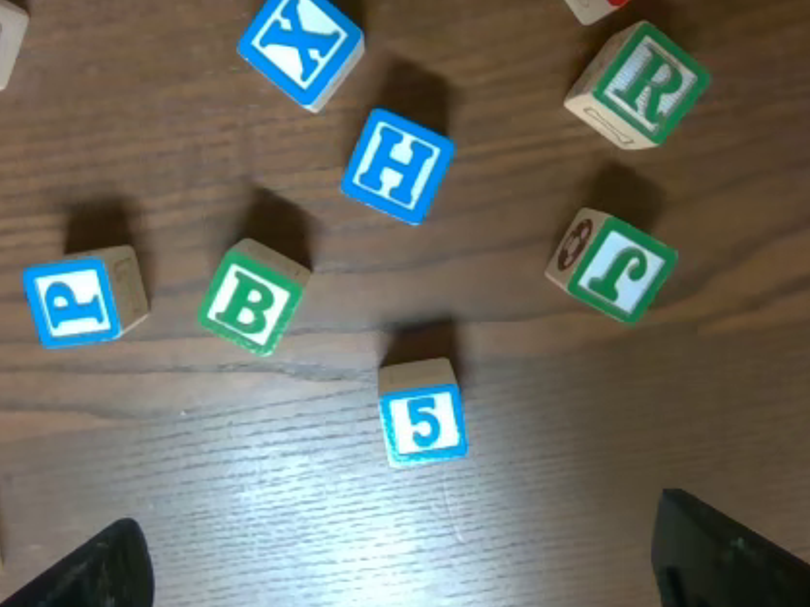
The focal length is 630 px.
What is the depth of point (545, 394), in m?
0.265
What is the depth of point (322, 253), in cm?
24.8
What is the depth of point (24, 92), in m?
0.230
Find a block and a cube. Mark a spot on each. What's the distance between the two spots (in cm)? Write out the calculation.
Block: pixel (640, 88), depth ≈ 20.4 cm
Cube: pixel (84, 289), depth ≈ 22.0 cm
Difference in the image plane ≈ 19.9 cm
Depth difference = 22.0 - 20.4 = 1.6 cm
Distance = √(difference in the image plane² + depth difference²) = √(19.9² + 1.6²) = 20.0 cm
